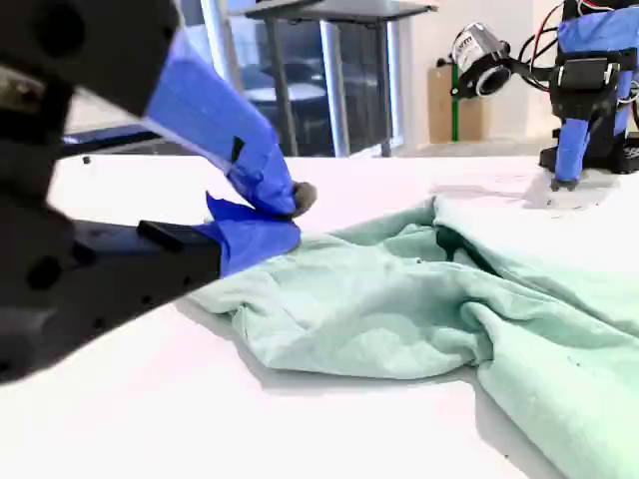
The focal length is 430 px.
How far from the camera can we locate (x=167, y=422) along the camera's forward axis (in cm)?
15.8

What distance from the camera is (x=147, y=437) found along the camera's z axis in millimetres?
154
